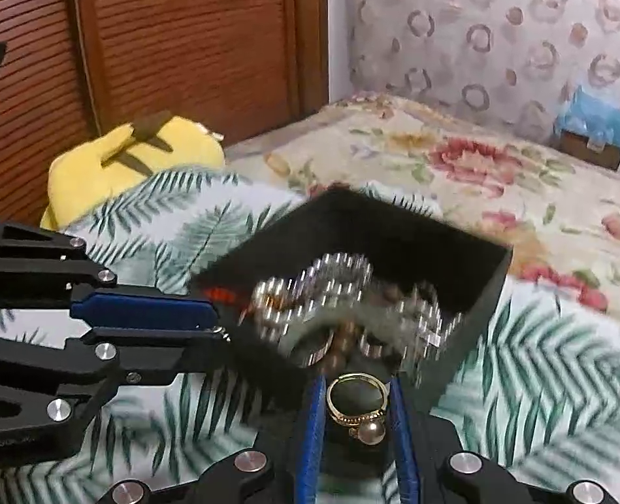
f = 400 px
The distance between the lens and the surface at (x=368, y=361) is 214 millimetres.
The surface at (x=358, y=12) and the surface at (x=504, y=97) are 939 millimetres apart.
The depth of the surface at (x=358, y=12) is 1980 millimetres.
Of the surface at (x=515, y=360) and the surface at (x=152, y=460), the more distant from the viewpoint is the surface at (x=515, y=360).
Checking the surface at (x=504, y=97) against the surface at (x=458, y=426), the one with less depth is the surface at (x=458, y=426).
